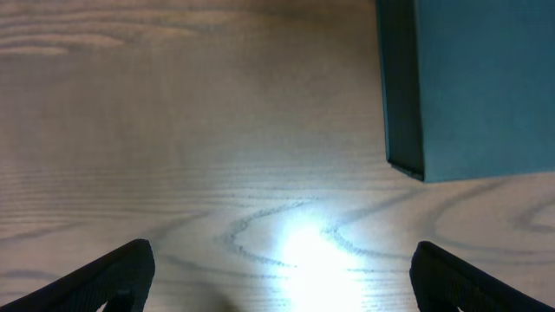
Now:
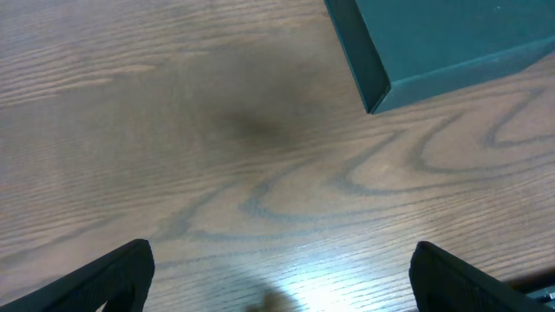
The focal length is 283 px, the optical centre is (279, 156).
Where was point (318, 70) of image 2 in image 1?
[339, 88]
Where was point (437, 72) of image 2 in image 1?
[494, 174]
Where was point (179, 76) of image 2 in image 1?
[153, 63]
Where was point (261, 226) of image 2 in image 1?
[235, 263]
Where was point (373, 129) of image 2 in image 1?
[387, 181]
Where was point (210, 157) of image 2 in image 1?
[186, 178]
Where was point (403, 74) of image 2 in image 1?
[446, 168]
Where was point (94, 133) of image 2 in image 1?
[50, 123]
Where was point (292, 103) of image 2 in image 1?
[295, 129]
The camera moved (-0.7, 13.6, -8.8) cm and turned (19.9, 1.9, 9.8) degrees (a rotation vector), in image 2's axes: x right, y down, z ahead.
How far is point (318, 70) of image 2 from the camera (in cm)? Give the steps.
Match in image 1: (339, 88)
Lens distortion: small
Corrected for the turn = (339, 88) rotated by (-19.9, -1.9, -9.8) degrees = (324, 179)
Parallax in y = 179 - 70 = 109 px
Pixels from centre = 179 - 156 = 23 px
Depth = (focal length * move down - pixels from centre * move ahead) / parallax = (283 * 13.6 - 23 * (-8.8)) / 109 = (3848.8 - (-202.4)) / 109 = 4051.2 / 109 = 37.2 cm
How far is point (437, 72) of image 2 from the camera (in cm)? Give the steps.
Match in image 1: (494, 174)
Lens distortion: small
Corrected for the turn = (494, 174) rotated by (-19.9, -1.9, -9.8) degrees = (501, 237)
Parallax in y = 237 - 72 = 165 px
Pixels from centre = 237 - 156 = 81 px
Depth = (focal length * move down - pixels from centre * move ahead) / parallax = (283 * 13.6 - 81 * (-8.8)) / 165 = (3848.8 - (-712.8)) / 165 = 4561.6 / 165 = 27.6 cm
